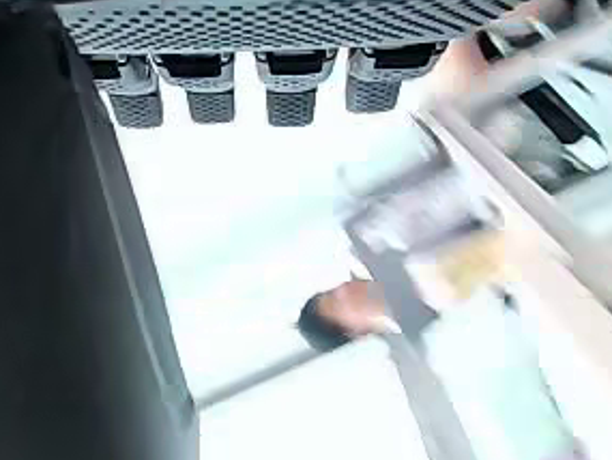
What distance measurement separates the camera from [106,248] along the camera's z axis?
0.190 ft

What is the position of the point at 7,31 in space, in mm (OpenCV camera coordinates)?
(-24, -16, 50)

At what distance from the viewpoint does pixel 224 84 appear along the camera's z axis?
136mm

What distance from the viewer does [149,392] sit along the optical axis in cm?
6.5

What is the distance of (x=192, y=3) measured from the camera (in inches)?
2.65

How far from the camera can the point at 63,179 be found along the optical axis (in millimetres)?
53

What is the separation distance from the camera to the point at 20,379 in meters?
0.051

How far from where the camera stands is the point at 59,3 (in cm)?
6.7

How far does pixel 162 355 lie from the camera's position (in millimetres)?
70

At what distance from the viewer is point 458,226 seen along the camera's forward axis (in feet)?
3.428
